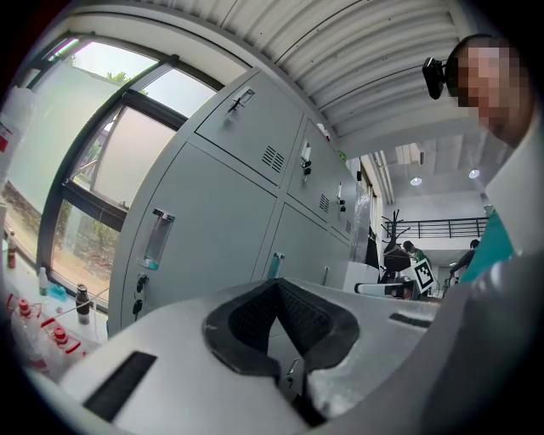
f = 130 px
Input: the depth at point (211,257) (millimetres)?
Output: Roughly 251 mm.
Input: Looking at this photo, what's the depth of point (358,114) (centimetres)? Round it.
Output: Roughly 112 cm.
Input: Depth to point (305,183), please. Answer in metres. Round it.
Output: Roughly 0.45 m.
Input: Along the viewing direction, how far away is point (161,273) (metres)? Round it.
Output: Roughly 0.19 m.
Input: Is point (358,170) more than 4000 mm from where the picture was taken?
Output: Nope.
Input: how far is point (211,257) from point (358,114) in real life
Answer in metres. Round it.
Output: Roughly 1.94 m.
